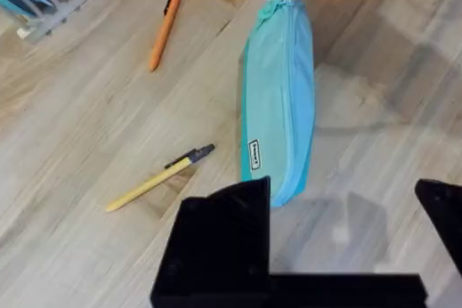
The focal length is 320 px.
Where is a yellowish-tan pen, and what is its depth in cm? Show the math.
Position in the image: (179, 165)
Edges: (106, 208), (213, 144)
Span in the image = √((213 - 106)² + (208 - 144)²) = 125 px
Real span ≈ 14.5 cm
Depth = focal length × real span / span in the image = 320 × 14.5 / 125 = 37.1 cm
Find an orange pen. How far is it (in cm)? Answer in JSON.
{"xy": [171, 10], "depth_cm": 43.3}
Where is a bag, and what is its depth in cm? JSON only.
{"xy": [278, 82], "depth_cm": 33.4}
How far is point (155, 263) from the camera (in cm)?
37.4
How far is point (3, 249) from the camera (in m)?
0.373
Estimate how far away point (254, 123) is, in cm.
36.0
